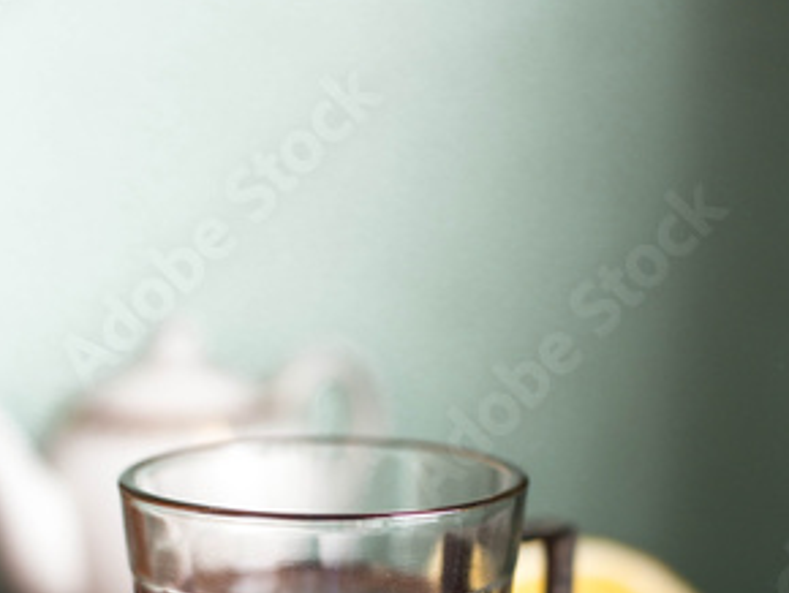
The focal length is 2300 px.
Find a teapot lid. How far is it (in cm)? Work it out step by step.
Location: (172, 384)
Edge pixels: (82, 403), (254, 384)
Apparent size = sqrt((254 - 82)^2 + (403 - 384)^2) = 173 px
Real size: about 4.6 cm
Depth = focal length * real size / apparent size = 2300 * 4.6 / 173 = 61.2 cm
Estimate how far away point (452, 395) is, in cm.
66.9
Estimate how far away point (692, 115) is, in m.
0.642
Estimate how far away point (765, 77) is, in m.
0.640
